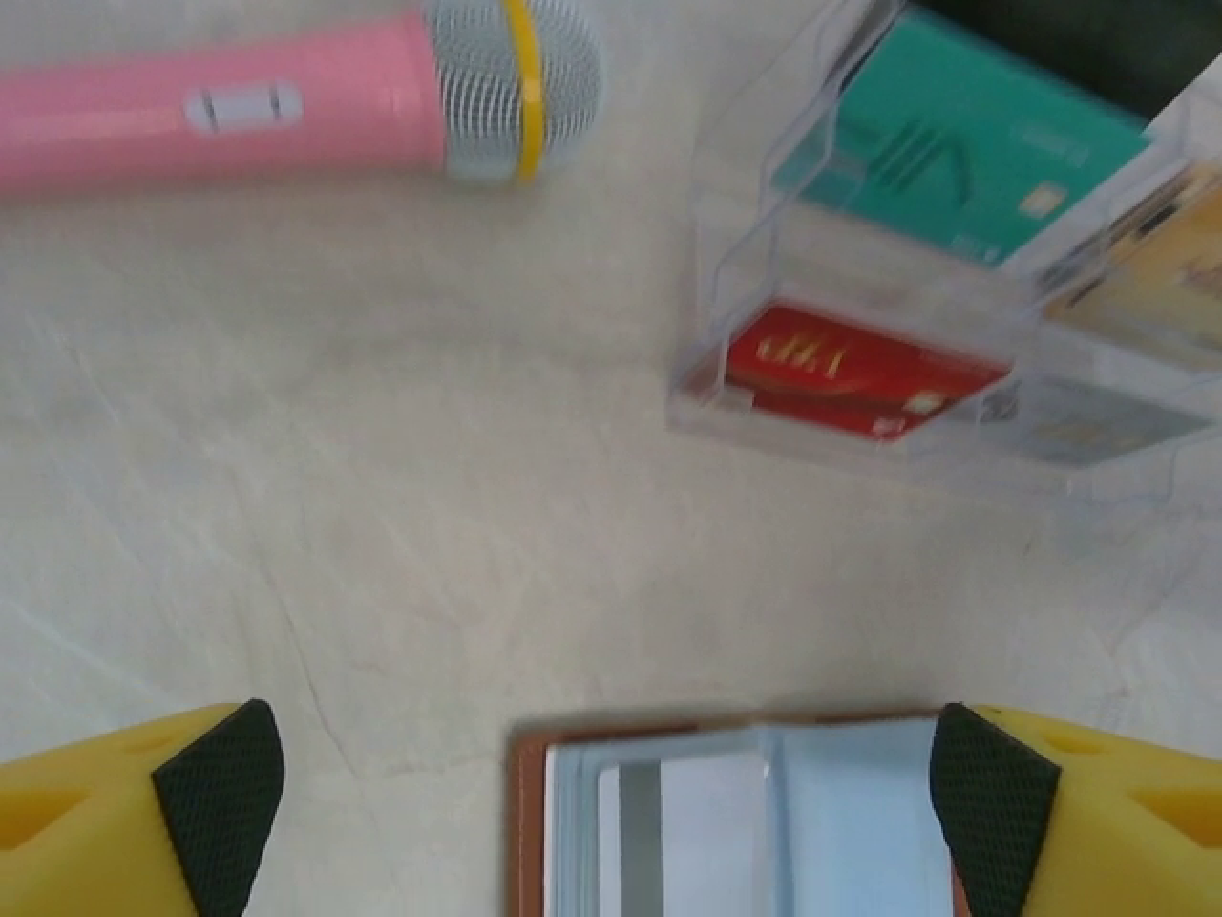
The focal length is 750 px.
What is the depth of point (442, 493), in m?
0.21
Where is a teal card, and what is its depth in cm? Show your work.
Pixel: (969, 148)
Edges: (921, 239), (1012, 58)
Apparent span = √((1012 - 921)² + (239 - 58)²) = 203 px
Actual span ≈ 5.4 cm
Depth = focal length · actual span / apparent span = 750 · 5.4 / 203 = 20.0 cm
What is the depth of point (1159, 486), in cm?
32.7
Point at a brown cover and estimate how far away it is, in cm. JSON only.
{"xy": [527, 746], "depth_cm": 20.7}
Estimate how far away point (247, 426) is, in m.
0.20
